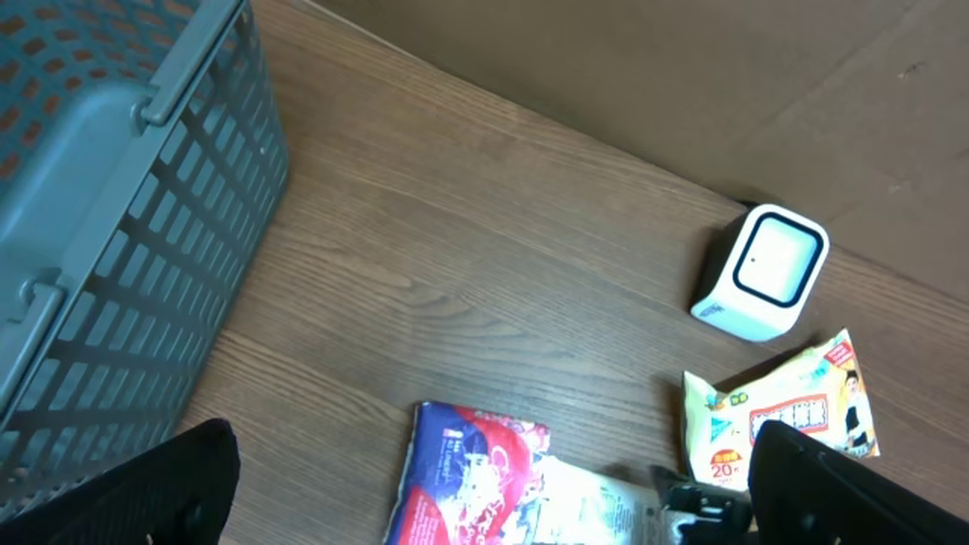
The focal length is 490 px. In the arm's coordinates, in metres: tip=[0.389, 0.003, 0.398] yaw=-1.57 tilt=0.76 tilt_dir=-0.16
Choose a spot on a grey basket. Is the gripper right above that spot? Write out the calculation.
Grey basket: at (146, 158)
Spot straight below the gripper: (421, 428)
Error right in the image ≈ -0.153 m
Error up in the image ≈ 0.133 m
Image right, in the arm's axes = (cos(yaw), sin(yaw)) = (cos(-1.57), sin(-1.57)) = (0.001, -1.000)
Image up, in the arm's axes = (-sin(yaw), cos(yaw)) = (1.000, 0.001)
Move = error right · image right + error up · image up = -0.153 · (0.001, -1.000) + 0.133 · (1.000, 0.001) = (0.133, 0.153) m
Goal = tip + move = (0.389, 0.003) + (0.133, 0.153) = (0.522, 0.156) m
Distance to move = √(0.133² + 0.153²) = 0.203 m
Lined up (within 0.02 m)? 0.203 ≥ 0.02, so no
